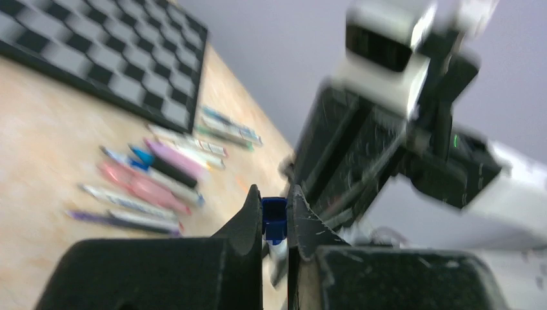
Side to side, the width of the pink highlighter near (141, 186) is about 27 mm.
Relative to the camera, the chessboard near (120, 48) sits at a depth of 407 mm.
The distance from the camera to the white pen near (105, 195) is 305 mm.
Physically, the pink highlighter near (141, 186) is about 122 mm in length.
